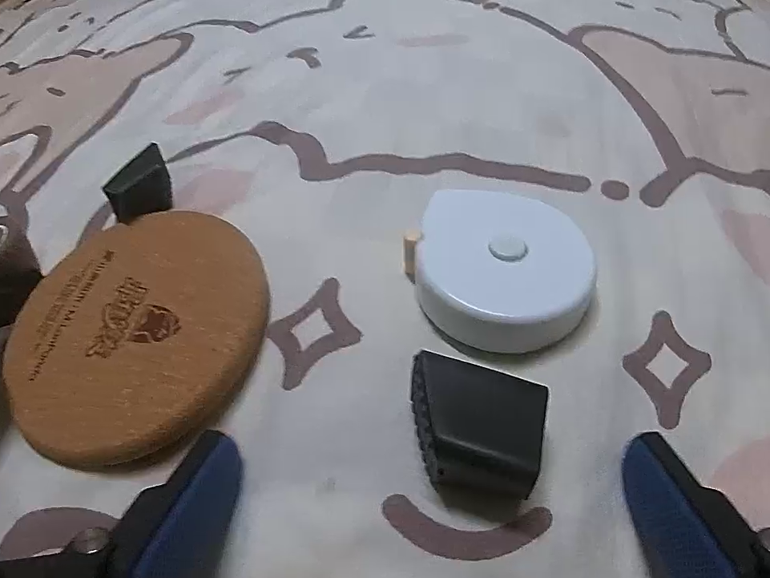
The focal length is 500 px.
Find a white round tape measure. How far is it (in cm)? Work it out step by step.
Position in the image: (506, 271)
Edge pixels: (415, 251), (591, 295)
Apparent size = √((591 − 415)² + (295 − 251)²) = 181 px
Real size ≈ 4.9 cm
Depth = focal length × real size / apparent size = 500 × 4.9 / 181 = 13.5 cm
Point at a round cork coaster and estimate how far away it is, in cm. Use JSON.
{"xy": [137, 340], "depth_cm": 12.1}
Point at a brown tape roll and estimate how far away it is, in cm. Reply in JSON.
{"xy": [12, 249], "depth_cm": 13.5}
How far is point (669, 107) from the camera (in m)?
0.23
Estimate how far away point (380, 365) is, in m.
0.13
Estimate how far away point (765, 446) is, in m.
0.11
